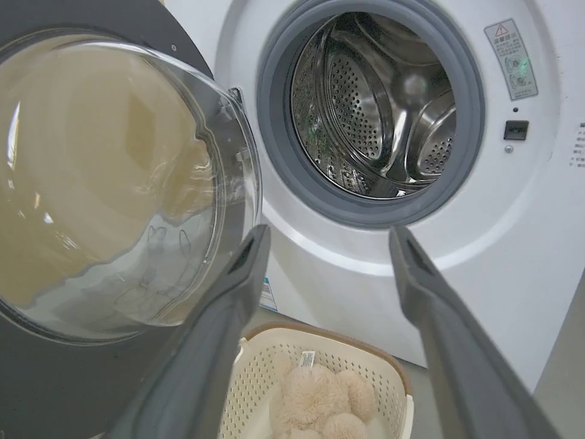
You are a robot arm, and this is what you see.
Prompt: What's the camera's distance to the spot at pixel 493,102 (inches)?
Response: 12 in.

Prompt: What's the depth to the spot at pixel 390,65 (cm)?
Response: 68 cm.

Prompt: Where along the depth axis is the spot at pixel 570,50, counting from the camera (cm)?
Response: 24 cm.

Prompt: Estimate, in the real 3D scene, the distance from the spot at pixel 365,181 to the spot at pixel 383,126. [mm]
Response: 151 mm.

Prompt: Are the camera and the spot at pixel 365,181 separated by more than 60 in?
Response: No.

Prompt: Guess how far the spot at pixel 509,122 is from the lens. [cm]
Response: 30 cm.

